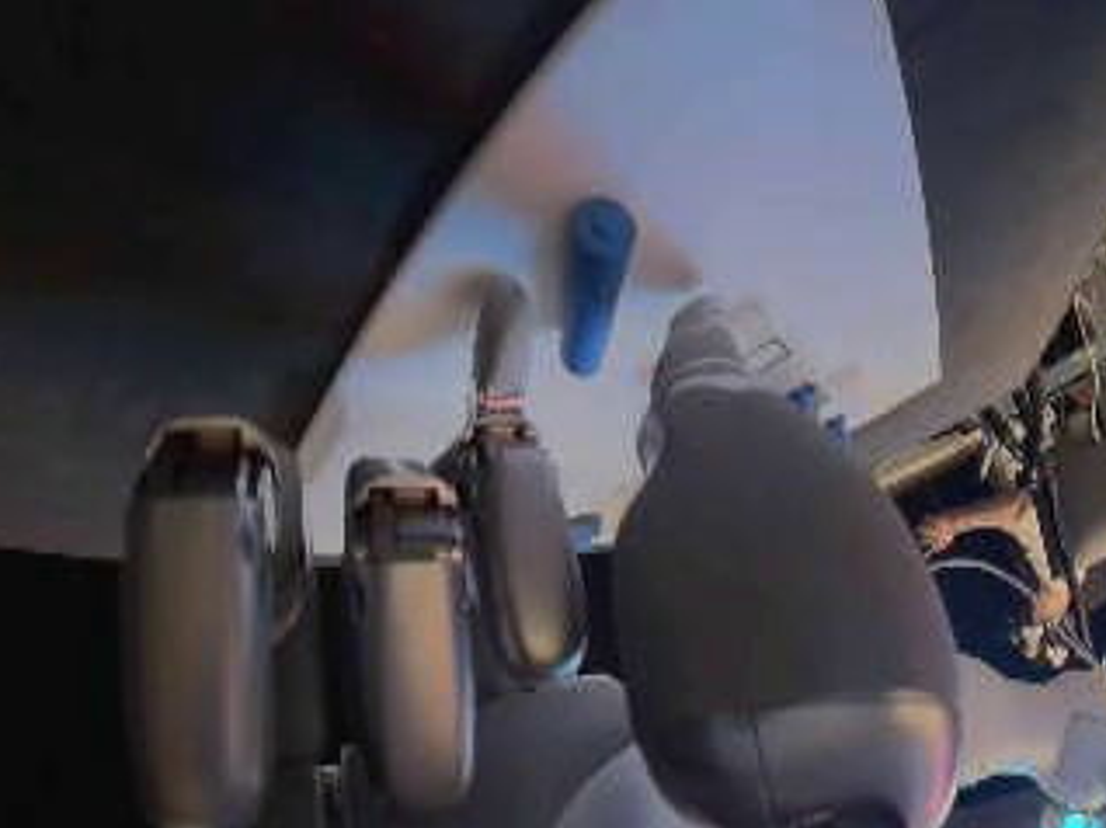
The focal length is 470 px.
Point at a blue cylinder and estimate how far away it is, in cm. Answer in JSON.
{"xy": [599, 231], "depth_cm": 10.3}
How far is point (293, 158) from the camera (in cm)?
7.9
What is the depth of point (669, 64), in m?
0.080
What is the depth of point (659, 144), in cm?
9.5
